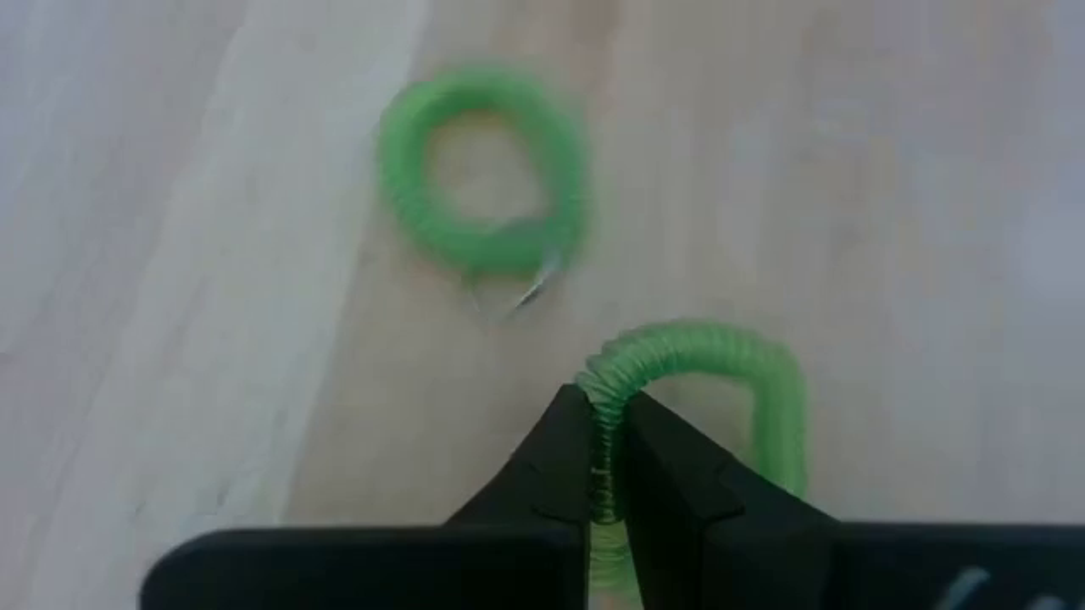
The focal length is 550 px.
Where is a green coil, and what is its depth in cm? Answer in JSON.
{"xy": [511, 251], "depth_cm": 11.9}
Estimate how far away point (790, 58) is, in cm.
13.6
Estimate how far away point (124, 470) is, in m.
0.111
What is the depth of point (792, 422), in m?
0.113
